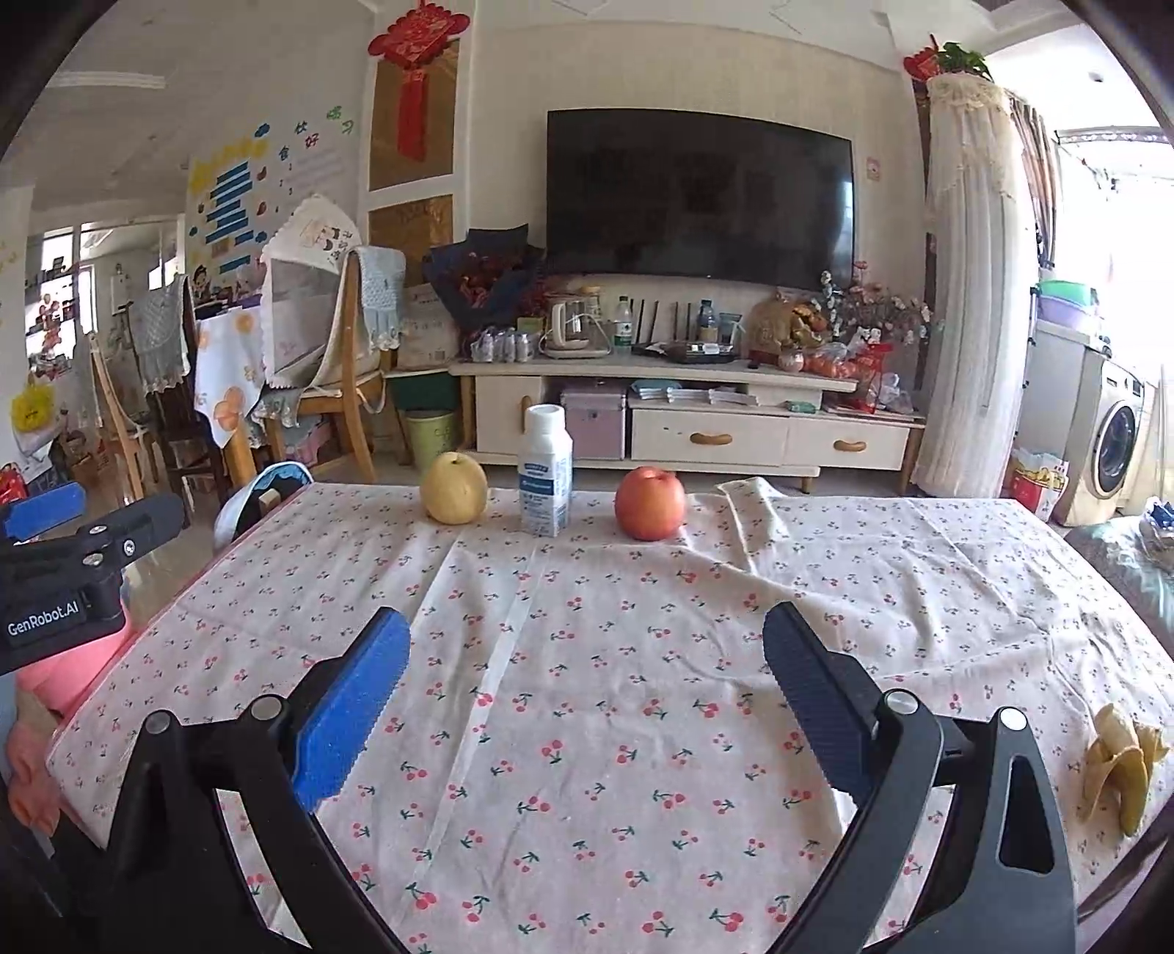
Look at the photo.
In a frame centered on the yellow fruit at pixel column 454, row 492 with image x pointing right, is the x coordinate of the red apple negative or positive? positive
If the robot pushed the yellow fruit at pixel column 454, row 492 sideways toward the red apple, would it push to the right or left, as seen by the camera? right
